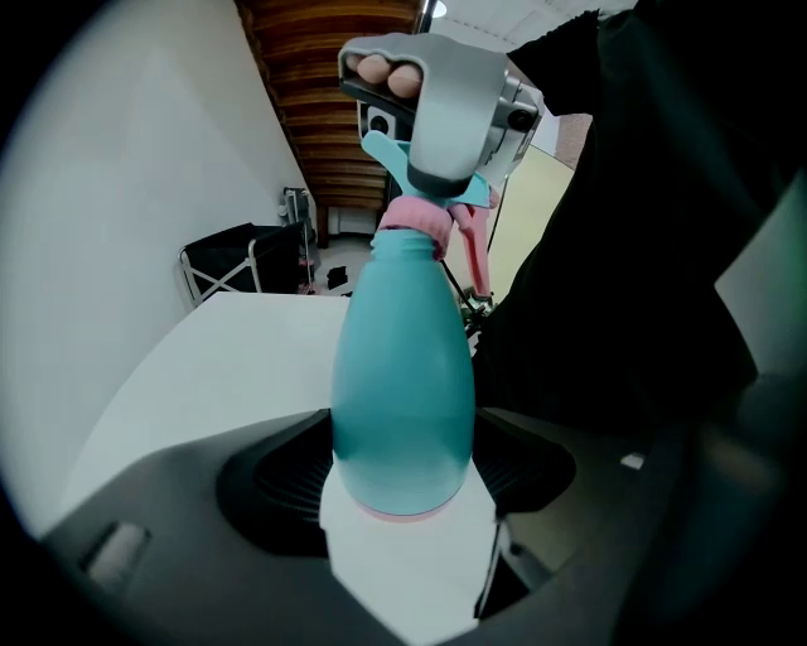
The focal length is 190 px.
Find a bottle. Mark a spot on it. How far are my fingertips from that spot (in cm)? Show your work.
Where the fingertips would meet: pixel (416, 406), depth ≈ 11.0 cm
Bottle: pixel (401, 411), depth ≈ 6.1 cm
Forward = object depth − fingertip depth = 6.1 − 11.0 = -4.9 cm
Right of the fingertips ≈ -0.9 cm
Down from the fingertips ≈ -2.1 cm
Straight-line distance = √(forward² + right² + down²) = √((-4.9)² + (-0.9)² + (-2.1)²) = 5.4 cm
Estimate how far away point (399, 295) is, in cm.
6.4
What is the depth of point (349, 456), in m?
0.069
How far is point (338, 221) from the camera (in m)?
3.481
